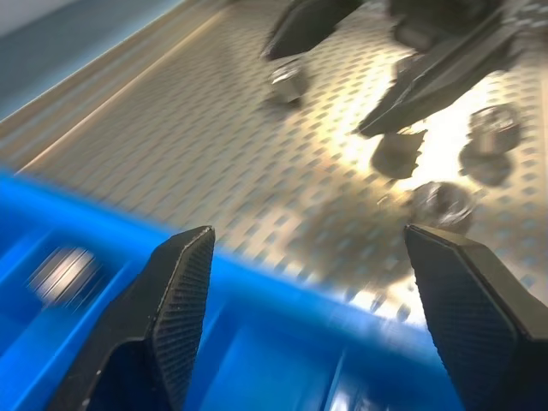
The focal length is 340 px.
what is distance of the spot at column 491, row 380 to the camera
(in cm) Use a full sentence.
The spot at column 491, row 380 lies at roughly 6.4 centimetres from the camera.

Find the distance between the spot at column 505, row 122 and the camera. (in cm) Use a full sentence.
From where the picture was taken, the spot at column 505, row 122 is about 24.4 centimetres away.

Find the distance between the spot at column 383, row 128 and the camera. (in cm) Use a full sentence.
Relative to the camera, the spot at column 383, row 128 sits at a depth of 13.9 centimetres.

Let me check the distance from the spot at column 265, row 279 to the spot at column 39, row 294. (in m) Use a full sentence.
The 3D distance between the spot at column 265, row 279 and the spot at column 39, row 294 comes to 0.133 metres.

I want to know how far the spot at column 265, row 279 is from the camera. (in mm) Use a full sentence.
The range from the camera to the spot at column 265, row 279 is 146 millimetres.

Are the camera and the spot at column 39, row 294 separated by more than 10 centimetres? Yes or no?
yes

